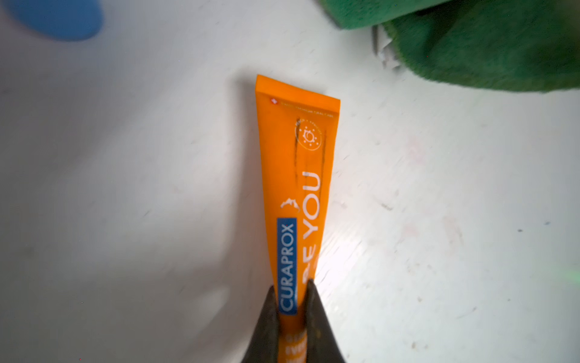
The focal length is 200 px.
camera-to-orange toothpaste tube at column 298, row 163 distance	3.6 inches.
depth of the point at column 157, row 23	3.9 inches.
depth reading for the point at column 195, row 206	3.8 inches.
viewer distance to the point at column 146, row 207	3.6 inches.
